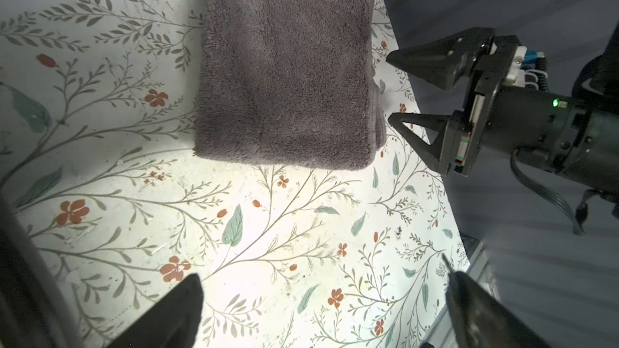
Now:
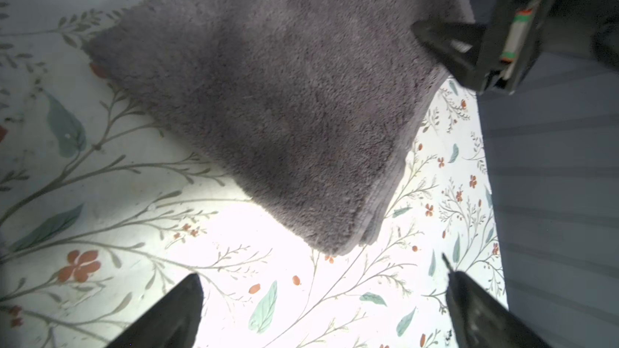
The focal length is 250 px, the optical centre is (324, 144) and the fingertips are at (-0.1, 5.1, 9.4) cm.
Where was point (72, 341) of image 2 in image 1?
[82, 265]
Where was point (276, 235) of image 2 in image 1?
[232, 171]
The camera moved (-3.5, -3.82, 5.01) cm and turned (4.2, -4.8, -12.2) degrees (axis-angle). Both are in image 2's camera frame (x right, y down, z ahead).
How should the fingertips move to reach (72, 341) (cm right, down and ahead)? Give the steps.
In image 1: (82, 265)
Lens distortion: small
Without the rotation = (82, 265) rotated by (-4.2, 4.8, 12.2) degrees = (93, 228)
Shift in y = 228 − 341 = -113 px
Pixels from centre = 228 − 144 = 84 px
Depth = (focal length × move down − pixels from centre × move ahead) ÷ shift = (250 × (-3.82) − 84 × 5.01) ÷ (-113) = (-955 − 420.84) ÷ (-113) = -1375.84 ÷ (-113) = 12.2 cm
Right of the camera ≈ -12.4 cm
Down from the camera ≈ 9.0 cm
From the fingertips = (right, down, depth) − fingertips = (-12.4, 9.0, 12.2) − (-0.1, 5.1, 9.4) = (-12.3, 3.9, 2.8) cm
Between the fingers? no
